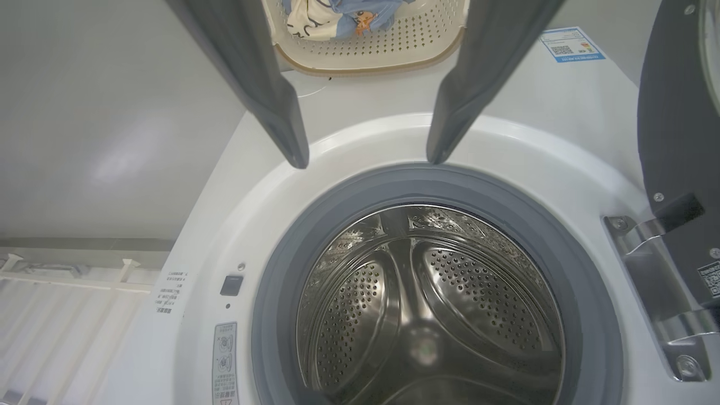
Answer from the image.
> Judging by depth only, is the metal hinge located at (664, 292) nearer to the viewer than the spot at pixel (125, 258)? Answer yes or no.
yes
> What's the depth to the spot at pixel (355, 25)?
approx. 40.8cm
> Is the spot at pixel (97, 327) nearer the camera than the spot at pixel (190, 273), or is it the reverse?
the spot at pixel (190, 273)
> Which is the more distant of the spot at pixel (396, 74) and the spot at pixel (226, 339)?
the spot at pixel (396, 74)
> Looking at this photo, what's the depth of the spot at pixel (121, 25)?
approx. 55.6cm
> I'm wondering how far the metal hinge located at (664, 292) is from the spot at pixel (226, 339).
approx. 39.5cm
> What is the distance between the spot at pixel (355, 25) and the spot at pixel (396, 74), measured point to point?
approx. 10.7cm
